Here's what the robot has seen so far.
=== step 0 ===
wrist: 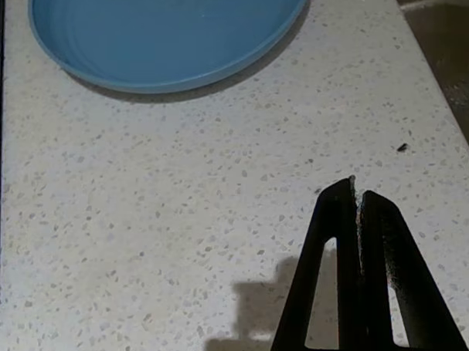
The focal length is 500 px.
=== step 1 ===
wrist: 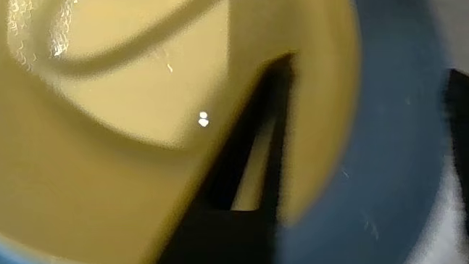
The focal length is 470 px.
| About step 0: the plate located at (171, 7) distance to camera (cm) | 39.7 |
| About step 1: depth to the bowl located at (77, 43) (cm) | 18.7 |
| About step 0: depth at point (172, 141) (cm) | 33.5 |
